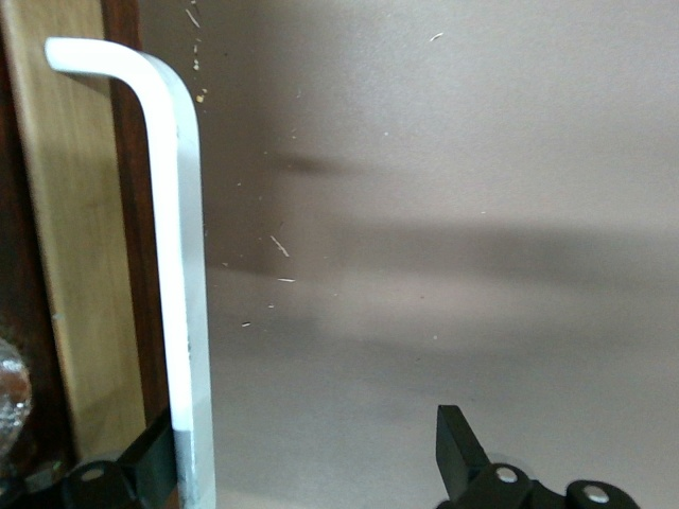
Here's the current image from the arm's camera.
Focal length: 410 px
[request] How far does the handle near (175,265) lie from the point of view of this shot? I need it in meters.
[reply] About 0.114 m.
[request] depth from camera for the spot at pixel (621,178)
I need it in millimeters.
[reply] About 218 mm.
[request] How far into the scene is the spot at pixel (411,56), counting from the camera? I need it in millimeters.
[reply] About 222 mm.
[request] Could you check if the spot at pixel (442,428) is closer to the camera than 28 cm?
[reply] Yes.
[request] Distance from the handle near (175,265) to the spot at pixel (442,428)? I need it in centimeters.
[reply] About 10.2 cm.
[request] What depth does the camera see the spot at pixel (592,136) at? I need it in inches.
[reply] About 8.5 in.
